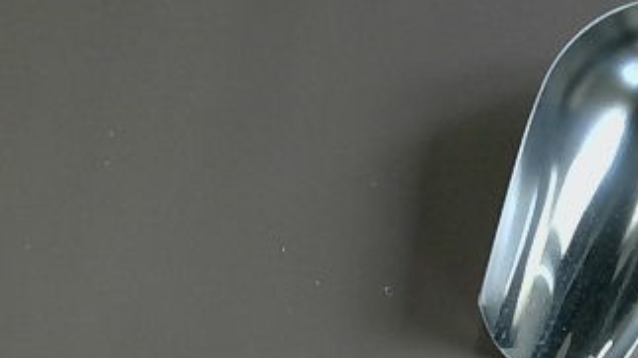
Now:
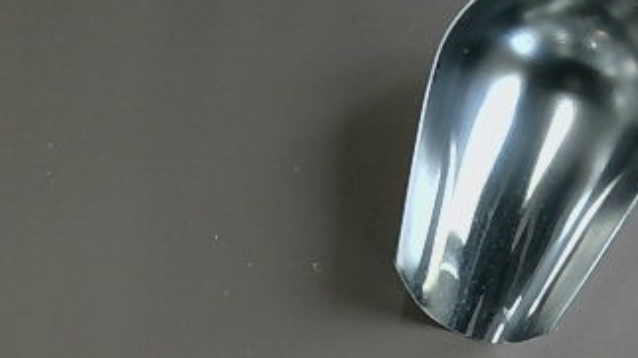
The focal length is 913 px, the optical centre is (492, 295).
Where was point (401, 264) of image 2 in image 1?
[485, 298]
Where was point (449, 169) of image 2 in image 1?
[545, 200]
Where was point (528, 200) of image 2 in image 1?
[626, 241]
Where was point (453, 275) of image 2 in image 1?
[535, 314]
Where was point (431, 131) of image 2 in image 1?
[529, 160]
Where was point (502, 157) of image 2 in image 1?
[601, 192]
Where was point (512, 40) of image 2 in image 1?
[623, 70]
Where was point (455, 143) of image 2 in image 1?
[554, 174]
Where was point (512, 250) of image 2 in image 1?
[604, 293]
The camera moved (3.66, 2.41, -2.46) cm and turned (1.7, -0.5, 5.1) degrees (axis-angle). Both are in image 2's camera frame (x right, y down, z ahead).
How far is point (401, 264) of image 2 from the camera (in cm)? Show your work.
Match in image 1: (485, 298)
Lens distortion: small
With the camera's turn undone = (485, 298) rotated by (-1.7, 0.5, -5.1) degrees = (494, 325)
Disparity in x = 494 - 401 = 93 px
Pixels from centre = 494 - 492 = 2 px
Depth = (focal length * move right - pixels from centre * move ahead) / disparity = (913 * 3.66 - 2 * (-2.46)) / 93 = (3341.58 - (-4.92)) / 93 = 3346.5 / 93 = 36.0 cm
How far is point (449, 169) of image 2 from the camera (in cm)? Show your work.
Match in image 1: (545, 200)
Lens distortion: small
With the camera's turn undone = (545, 200) rotated by (-1.7, 0.5, -5.1) degrees = (545, 223)
Disparity in x = 545 - 449 = 96 px
Pixels from centre = 545 - 492 = 53 px
Depth = (focal length * move right - pixels from centre * move ahead) / disparity = (913 * 3.66 - 53 * (-2.46)) / 96 = (3341.58 - (-130.38)) / 96 = 3471.96 / 96 = 36.2 cm
